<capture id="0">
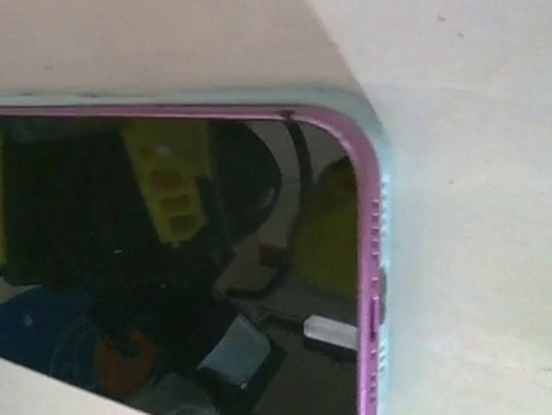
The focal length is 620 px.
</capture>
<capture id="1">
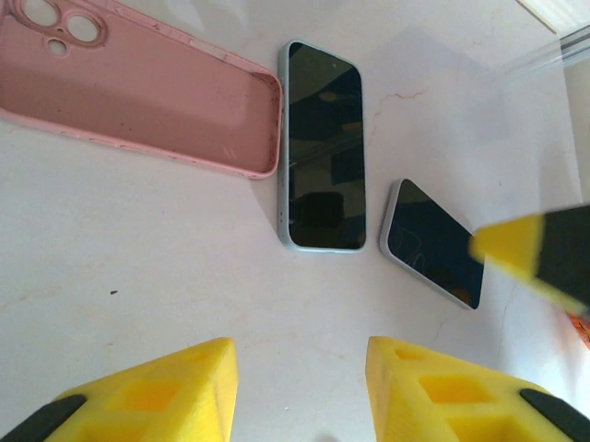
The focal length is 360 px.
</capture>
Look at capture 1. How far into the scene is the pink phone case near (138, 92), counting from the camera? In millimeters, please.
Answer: approximately 197mm
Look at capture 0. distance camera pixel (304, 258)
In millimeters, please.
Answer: approximately 118mm
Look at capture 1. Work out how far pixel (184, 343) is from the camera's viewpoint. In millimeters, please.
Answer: approximately 194mm
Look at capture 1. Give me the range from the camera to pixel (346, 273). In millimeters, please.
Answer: approximately 267mm
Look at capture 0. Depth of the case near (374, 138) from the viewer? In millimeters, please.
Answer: approximately 115mm
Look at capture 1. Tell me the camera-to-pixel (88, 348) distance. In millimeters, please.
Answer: approximately 168mm
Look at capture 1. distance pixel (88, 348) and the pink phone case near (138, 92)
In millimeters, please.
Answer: approximately 134mm
